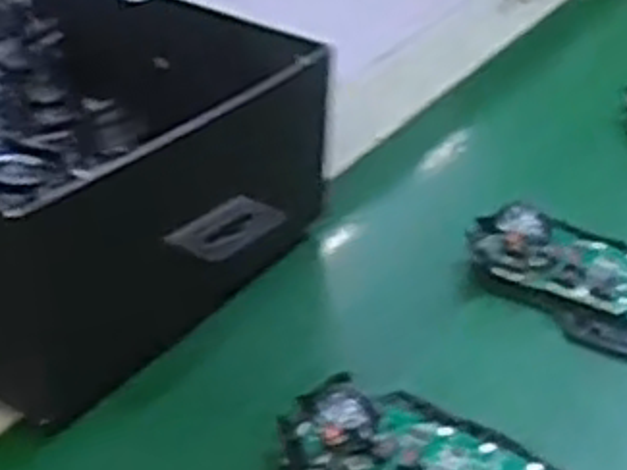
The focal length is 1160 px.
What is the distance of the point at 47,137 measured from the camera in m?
0.57

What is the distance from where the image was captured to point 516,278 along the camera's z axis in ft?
1.73

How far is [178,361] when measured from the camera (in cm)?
48.6

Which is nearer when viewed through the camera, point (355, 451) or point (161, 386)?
point (355, 451)

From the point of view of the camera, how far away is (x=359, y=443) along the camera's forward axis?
43.1 cm

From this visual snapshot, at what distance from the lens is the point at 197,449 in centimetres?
44.4

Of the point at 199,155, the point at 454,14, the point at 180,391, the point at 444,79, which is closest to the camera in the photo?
the point at 180,391

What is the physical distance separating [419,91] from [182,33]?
0.510ft

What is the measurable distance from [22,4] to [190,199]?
176 millimetres

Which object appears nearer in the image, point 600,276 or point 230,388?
point 230,388

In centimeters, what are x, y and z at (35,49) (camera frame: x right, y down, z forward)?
(-14.4, -9.7, 61.1)

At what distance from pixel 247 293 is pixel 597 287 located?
15.7 centimetres

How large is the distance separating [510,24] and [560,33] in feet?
0.11

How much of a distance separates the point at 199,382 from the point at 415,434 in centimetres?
9.3

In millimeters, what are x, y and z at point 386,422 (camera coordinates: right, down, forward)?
(28, 71, 442)

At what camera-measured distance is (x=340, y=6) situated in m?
0.81

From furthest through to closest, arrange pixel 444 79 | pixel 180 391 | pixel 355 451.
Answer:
pixel 444 79 → pixel 180 391 → pixel 355 451

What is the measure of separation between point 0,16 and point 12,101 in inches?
2.09

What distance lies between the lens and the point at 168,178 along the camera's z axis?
1.666 feet

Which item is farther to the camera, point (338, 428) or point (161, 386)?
point (161, 386)

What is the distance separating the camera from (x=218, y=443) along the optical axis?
1.466ft

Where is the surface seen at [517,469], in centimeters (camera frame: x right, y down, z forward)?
(7.7, 8.8, 43.4)

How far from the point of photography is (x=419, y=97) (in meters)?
0.69
